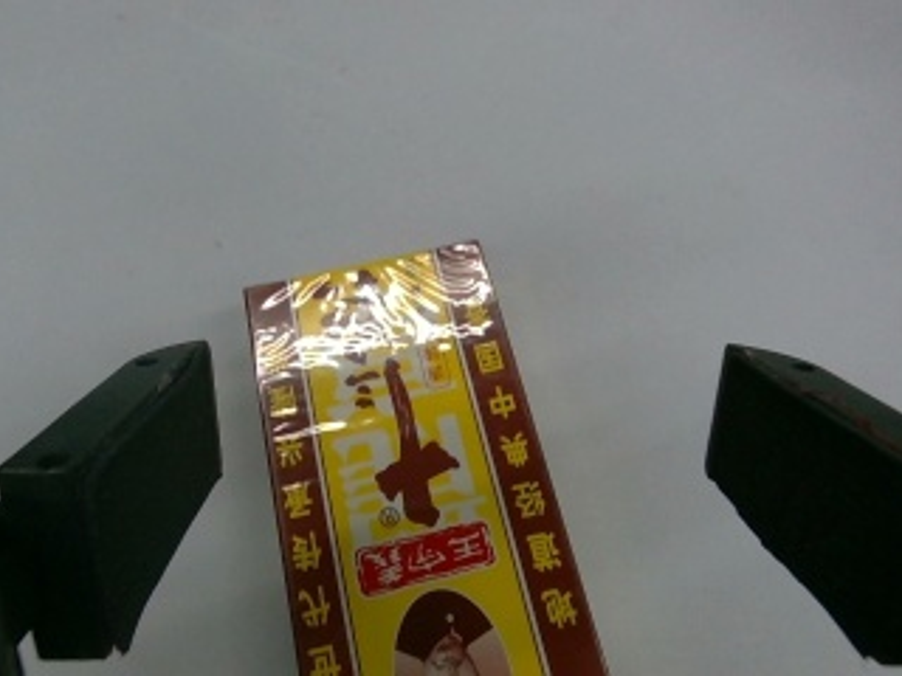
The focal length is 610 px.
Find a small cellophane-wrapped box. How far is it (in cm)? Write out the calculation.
Pixel: (432, 578)
Opposite edges: (278, 511), (543, 456)
Apparent size = √((543 - 278)² + (511 - 456)²) = 271 px
True size ≈ 5.8 cm
Distance from the camera = focal length × true size / apparent size = 610 × 5.8 / 271 = 13.1 cm
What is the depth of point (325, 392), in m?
0.140
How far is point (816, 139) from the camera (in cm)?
18.8
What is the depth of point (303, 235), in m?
0.183
